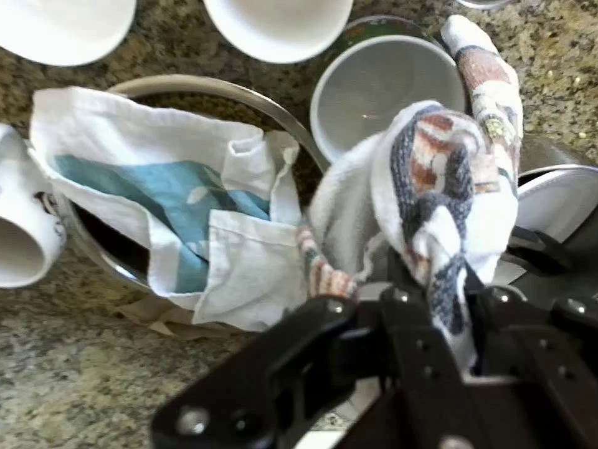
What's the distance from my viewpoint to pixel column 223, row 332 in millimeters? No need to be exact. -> about 590mm
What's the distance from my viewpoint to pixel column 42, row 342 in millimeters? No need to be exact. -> about 586mm
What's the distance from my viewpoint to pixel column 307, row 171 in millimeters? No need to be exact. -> about 414mm
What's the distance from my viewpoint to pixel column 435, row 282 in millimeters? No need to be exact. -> about 132mm
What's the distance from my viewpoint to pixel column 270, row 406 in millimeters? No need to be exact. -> about 89mm
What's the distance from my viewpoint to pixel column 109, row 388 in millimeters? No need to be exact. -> about 544mm
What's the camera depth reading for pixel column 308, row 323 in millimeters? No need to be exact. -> about 112mm
